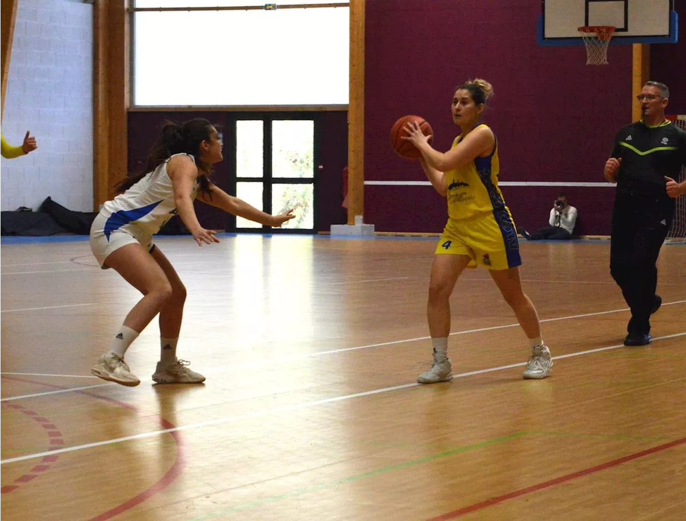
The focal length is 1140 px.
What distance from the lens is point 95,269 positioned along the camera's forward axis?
15.0m

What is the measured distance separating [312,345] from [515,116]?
693 inches

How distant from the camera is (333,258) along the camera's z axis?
1744cm

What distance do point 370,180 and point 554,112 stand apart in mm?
4384

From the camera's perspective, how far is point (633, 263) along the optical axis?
26.4ft

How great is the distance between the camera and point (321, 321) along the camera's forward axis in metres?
9.16

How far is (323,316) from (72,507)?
5.87 meters

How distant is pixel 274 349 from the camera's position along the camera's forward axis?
7582 millimetres

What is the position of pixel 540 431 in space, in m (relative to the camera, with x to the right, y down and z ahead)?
(0.86, 0.74, 4.95)

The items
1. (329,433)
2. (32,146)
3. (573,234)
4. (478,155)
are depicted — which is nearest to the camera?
(329,433)

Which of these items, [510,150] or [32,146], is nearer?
[32,146]

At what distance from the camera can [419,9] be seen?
25328mm

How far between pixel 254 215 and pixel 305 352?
4.17 feet

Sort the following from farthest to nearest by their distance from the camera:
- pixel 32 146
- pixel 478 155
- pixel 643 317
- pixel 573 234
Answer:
pixel 573 234
pixel 32 146
pixel 643 317
pixel 478 155

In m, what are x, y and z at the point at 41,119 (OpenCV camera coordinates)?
(-6.82, -3.20, 25.83)

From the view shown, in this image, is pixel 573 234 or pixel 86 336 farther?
pixel 573 234

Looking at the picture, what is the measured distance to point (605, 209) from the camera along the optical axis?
23969 mm

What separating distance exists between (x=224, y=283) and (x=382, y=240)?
11.3 metres

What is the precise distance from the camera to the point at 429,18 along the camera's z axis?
25266mm

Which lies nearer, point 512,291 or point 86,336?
point 512,291

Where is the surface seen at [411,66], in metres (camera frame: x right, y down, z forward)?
(1.52, -4.32, 25.38)

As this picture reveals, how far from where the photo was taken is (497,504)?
3744 mm

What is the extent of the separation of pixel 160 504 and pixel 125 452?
845 millimetres
